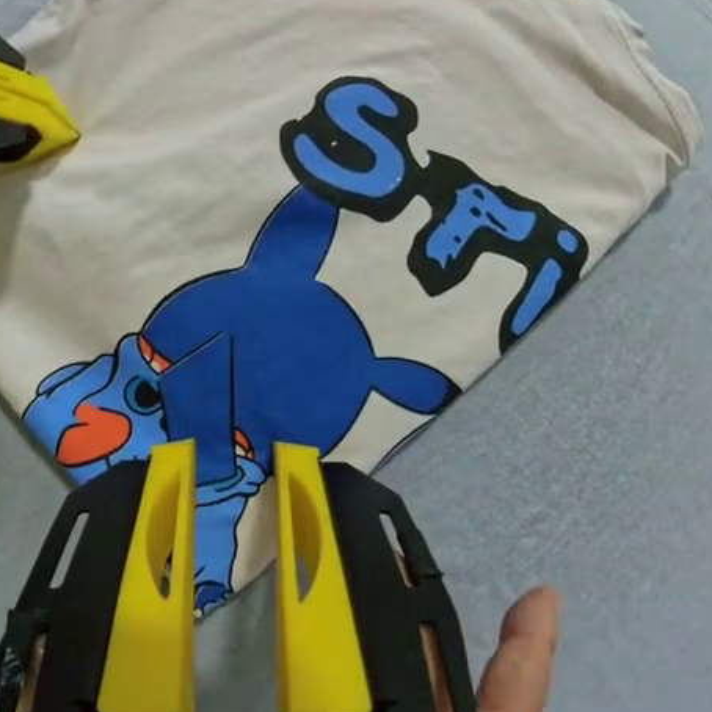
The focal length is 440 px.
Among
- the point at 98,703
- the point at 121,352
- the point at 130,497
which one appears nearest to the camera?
the point at 98,703

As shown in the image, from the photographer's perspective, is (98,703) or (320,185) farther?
(320,185)

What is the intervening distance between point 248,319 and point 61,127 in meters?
0.110

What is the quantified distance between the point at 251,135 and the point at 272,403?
106 millimetres

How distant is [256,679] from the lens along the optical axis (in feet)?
0.527

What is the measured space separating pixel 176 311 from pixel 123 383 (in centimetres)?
3.5

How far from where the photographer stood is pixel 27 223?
0.141 meters

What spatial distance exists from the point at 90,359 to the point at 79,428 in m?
0.028

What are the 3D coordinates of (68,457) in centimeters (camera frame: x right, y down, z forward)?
(-11.1, 3.5, 14.2)

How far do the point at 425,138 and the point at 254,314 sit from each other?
10.3cm

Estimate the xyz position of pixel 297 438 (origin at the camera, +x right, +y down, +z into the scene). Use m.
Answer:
(-0.022, 0.031, 0.164)

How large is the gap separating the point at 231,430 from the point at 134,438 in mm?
38

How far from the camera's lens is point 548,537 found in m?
0.192

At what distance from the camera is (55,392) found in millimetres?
143

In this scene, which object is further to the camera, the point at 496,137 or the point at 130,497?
the point at 496,137

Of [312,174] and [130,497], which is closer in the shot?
[130,497]

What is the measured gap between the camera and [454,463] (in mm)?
185

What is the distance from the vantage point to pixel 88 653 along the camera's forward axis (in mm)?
49

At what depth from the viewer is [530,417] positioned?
193 mm

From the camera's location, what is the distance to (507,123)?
185 millimetres

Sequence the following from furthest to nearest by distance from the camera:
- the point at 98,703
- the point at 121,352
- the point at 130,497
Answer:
the point at 121,352, the point at 130,497, the point at 98,703

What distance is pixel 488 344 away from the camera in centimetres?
17.6

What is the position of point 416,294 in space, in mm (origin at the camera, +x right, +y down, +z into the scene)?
(24, -24, 174)
